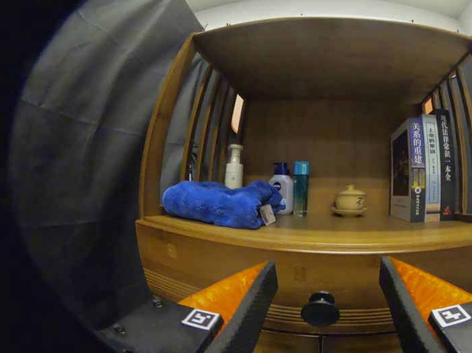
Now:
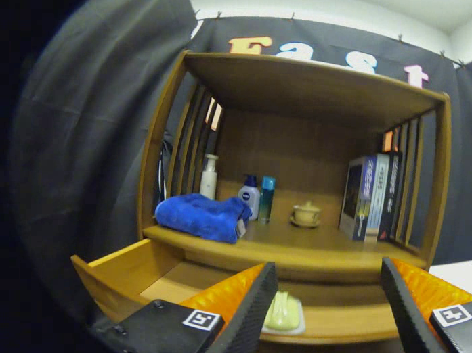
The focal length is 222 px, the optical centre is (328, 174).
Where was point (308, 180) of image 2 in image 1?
[348, 163]
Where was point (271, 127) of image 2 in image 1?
[299, 112]
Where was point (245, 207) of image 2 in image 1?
[274, 192]
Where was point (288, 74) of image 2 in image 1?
[303, 36]
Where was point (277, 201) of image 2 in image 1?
[315, 191]
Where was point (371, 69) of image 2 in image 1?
hidden
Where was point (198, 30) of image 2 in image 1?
hidden
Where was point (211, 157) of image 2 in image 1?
[235, 147]
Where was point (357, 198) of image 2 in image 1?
[408, 169]
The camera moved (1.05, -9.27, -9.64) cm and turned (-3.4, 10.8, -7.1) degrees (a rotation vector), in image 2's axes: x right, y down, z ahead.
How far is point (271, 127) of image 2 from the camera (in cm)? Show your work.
Match in image 1: (299, 112)
Lens distortion: too large to triangulate
Depth: about 70.3 cm
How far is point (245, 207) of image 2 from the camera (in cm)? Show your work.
Match in image 1: (274, 192)
Lens distortion: too large to triangulate
Depth: about 49.4 cm
